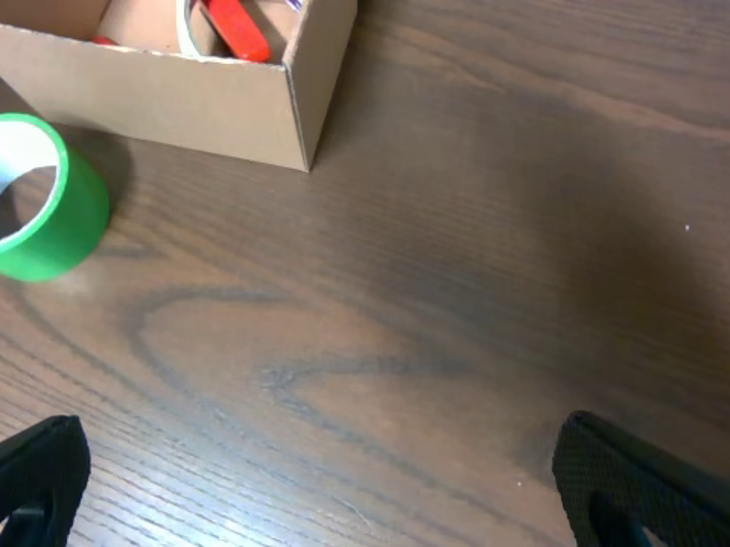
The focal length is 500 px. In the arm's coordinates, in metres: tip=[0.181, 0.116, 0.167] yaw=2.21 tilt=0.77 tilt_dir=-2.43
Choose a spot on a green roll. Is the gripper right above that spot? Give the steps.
Green roll: pixel (9, 145)
Spot straight below the gripper: (344, 446)
Offset right in the picture ≈ -0.203 m
Offset up in the picture ≈ 0.175 m
Picture right, in the arm's axes = (cos(yaw), sin(yaw)) = (cos(2.21), sin(2.21)) = (-0.597, 0.803)
Picture up, in the arm's axes = (-sin(yaw), cos(yaw)) = (-0.803, -0.597)
Move = offset right * picture right + offset up * picture up = -0.203 * (-0.597, 0.803) + 0.175 * (-0.803, -0.597) = (-0.019, -0.267) m
Goal = tip + move = (0.181, 0.116) + (-0.019, -0.267) = (0.162, -0.151) m
Length of the move = sqrt((-0.019)^2 + (-0.267)^2) = 0.268 m
Lined up (within 0.02 m)? 0.268 >= 0.02, so no
